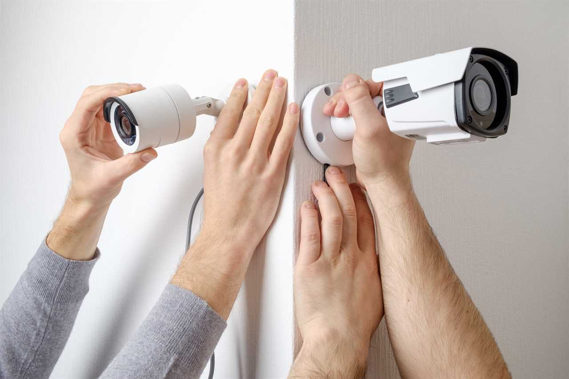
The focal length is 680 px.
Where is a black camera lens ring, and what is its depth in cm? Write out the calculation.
Position in the image: (498, 101)
Opposite edges: (482, 135), (487, 49)
Size in pixels = √((487 - 482)² + (135 - 49)²) = 86 px
True size ≈ 8.1 cm
Distance from the camera = focal length · true size / size in pixels = 680 · 8.1 / 86 = 64.0 cm
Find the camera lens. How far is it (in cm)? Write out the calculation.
Position in the image: (124, 125)
Opposite edges: (117, 106), (131, 144)
Size in pixels = √((131 - 117)² + (144 - 106)²) = 40 px
True size ≈ 4.6 cm
Distance from the camera = focal length · true size / size in pixels = 680 · 4.6 / 40 = 78.2 cm
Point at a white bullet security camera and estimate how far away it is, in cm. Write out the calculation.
Position in the image: (424, 101)
Opposite edges: (302, 131), (516, 81)
Size in pixels = √((516 - 302)² + (131 - 81)²) = 220 px
True size ≈ 20.8 cm
Distance from the camera = focal length · true size / size in pixels = 680 · 20.8 / 220 = 64.3 cm
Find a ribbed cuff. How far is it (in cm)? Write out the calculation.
Position in the image: (185, 326)
Opposite edges: (160, 297), (210, 355)
Size in pixels = √((210 - 160)² + (355 - 297)²) = 77 px
True size ≈ 8.5 cm
Distance from the camera = focal length · true size / size in pixels = 680 · 8.5 / 77 = 75.1 cm
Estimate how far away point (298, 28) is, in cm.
75.6
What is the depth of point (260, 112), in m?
0.787
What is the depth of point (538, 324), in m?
1.088
